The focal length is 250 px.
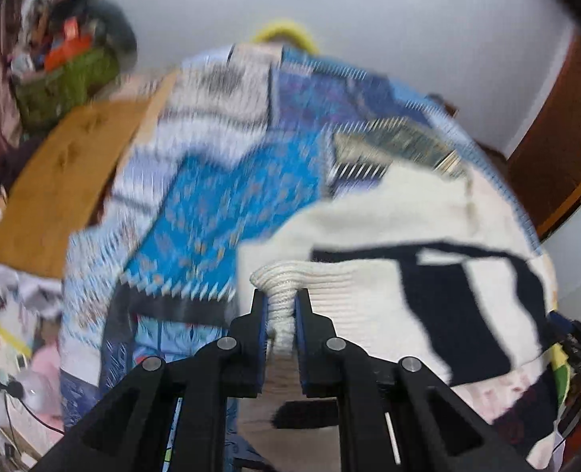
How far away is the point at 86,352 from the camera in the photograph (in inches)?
6.35

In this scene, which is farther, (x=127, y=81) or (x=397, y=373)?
(x=127, y=81)

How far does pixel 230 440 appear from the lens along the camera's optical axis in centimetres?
13.1

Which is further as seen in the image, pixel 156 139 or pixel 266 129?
pixel 266 129

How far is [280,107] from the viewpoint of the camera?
43.9cm

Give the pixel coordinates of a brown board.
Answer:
(62,178)

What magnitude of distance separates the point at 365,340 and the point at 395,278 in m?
0.062

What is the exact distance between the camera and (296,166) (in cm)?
29.3

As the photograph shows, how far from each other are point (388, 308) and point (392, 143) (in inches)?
11.02

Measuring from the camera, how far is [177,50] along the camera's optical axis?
977 mm

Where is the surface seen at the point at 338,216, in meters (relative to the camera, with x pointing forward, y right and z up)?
(0.229, 0.046, 0.018)

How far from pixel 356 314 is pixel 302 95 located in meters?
0.460

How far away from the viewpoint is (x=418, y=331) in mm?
150

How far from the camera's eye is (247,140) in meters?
0.412

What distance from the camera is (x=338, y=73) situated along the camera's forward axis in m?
0.533

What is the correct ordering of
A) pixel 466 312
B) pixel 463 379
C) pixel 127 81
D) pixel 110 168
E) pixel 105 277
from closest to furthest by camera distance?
pixel 463 379 → pixel 466 312 → pixel 105 277 → pixel 110 168 → pixel 127 81

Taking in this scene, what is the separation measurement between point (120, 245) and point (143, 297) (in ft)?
0.235

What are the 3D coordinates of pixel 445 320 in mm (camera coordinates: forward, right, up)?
(157, 122, -67)
